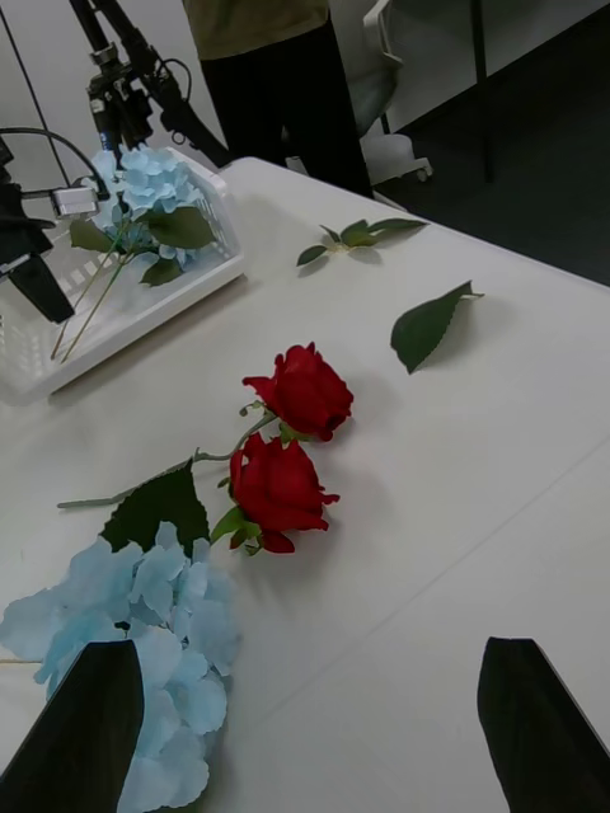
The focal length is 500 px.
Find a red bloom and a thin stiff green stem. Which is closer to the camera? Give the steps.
Red bloom: pixel (304, 390), depth ≈ 39.9 cm
Thin stiff green stem: pixel (104, 501), depth ≈ 47.4 cm
Depths: 39.9 < 47.4
Answer: red bloom
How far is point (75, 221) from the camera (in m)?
0.725
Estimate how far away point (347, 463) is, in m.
0.406
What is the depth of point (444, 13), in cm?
229.0
